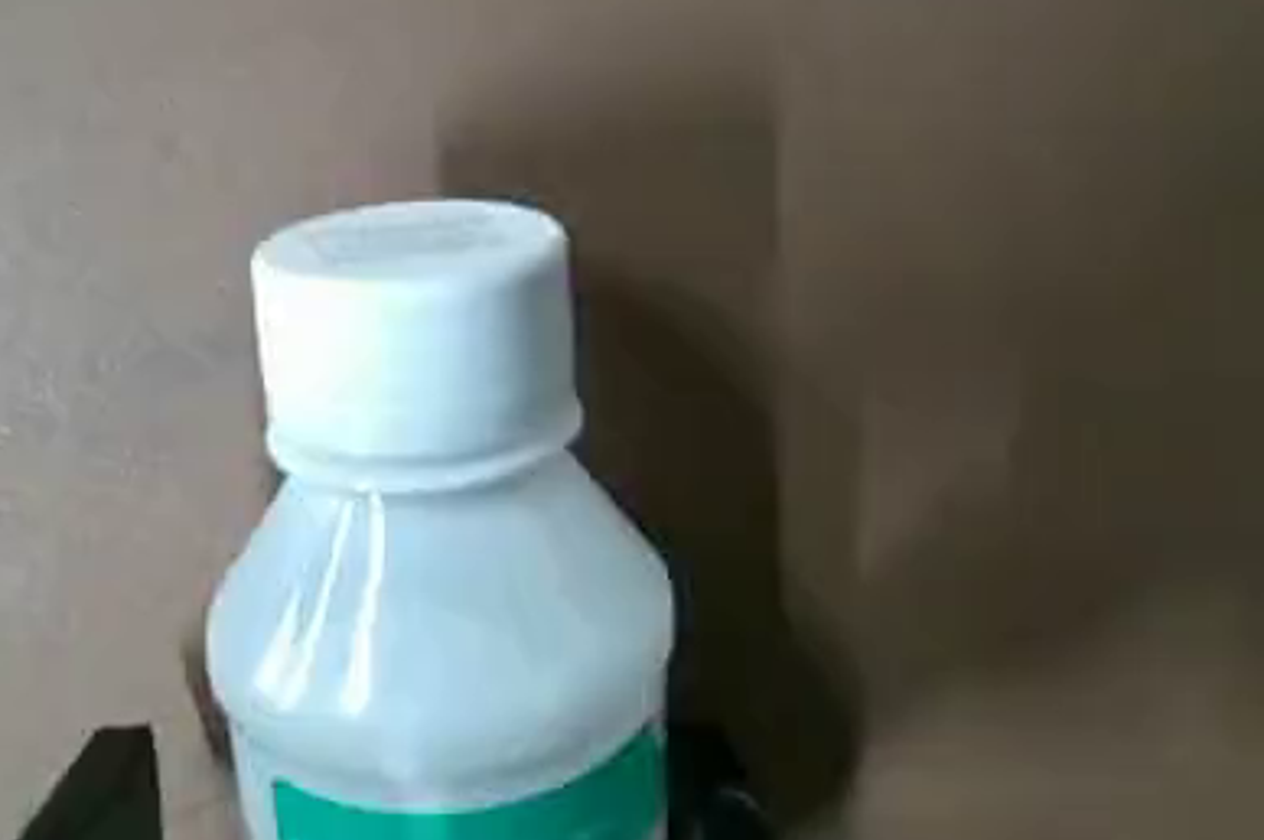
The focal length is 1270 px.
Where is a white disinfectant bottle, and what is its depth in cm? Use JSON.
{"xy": [444, 613], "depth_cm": 10.8}
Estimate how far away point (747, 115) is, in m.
0.13
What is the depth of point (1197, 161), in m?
0.12
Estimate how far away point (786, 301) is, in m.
0.13
